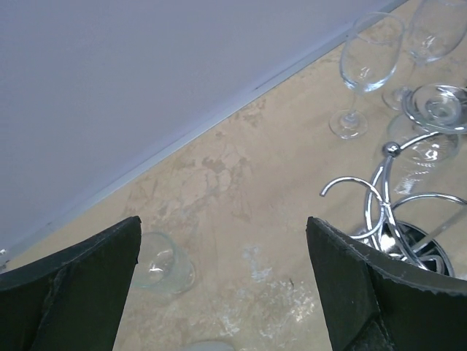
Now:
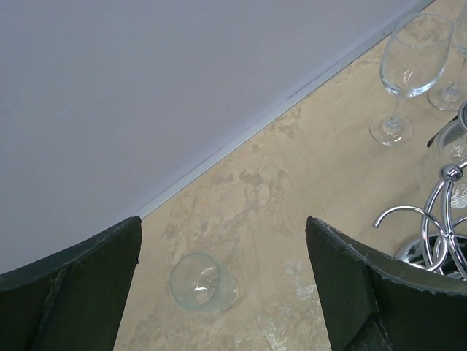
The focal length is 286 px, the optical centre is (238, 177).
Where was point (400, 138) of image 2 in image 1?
[356, 133]
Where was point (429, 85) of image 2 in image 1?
[382, 81]
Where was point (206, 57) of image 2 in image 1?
[172, 37]
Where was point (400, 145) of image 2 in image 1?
[356, 139]
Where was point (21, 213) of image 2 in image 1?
out of view
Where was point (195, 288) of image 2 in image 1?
[151, 269]
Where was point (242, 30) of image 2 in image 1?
[211, 14]
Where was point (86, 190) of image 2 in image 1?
[37, 167]
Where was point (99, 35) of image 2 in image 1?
out of view
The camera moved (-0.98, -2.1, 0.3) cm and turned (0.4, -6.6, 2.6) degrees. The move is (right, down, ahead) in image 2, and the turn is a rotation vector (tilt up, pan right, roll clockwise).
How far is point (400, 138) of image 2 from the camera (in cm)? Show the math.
Same point in image 1: (356, 133)
Lens distortion: small
With the camera's turn undone = (356, 133) rotated by (-0.4, 6.6, -2.6) degrees = (394, 126)
Shift in y = 126 - 138 = -12 px
Pixels from centre = 126 - 177 = -51 px
Depth = (focal length · move down - pixels from centre · move ahead) / shift = (286 · (-2.1) - (-51) · 0.3) / (-12) = (-600.6 - (-15.3)) / (-12) = -585.3 / (-12) = 48.8 cm
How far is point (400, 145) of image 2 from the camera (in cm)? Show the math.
Same point in image 1: (356, 139)
Lens distortion: small
With the camera's turn undone = (356, 139) rotated by (-0.4, 6.6, -2.6) degrees = (395, 133)
Shift in y = 133 - 145 = -12 px
Pixels from centre = 133 - 177 = -44 px
Depth = (focal length · move down - pixels from centre · move ahead) / shift = (286 · (-2.1) - (-44) · 0.3) / (-12) = (-600.6 - (-13.2)) / (-12) = -587.4 / (-12) = 48.9 cm
